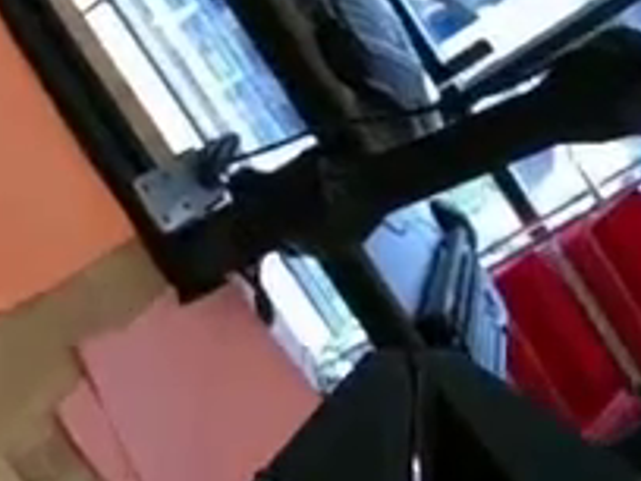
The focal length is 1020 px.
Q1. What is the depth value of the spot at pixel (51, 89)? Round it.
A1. 32 in or so.

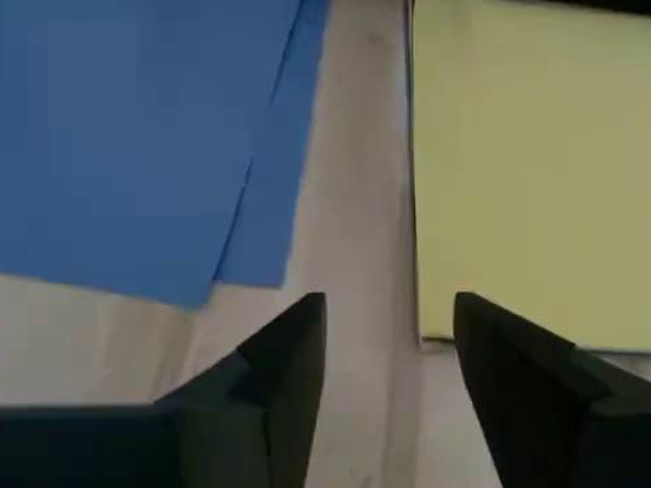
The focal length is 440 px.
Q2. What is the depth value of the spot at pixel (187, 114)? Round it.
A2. 10 in or so.

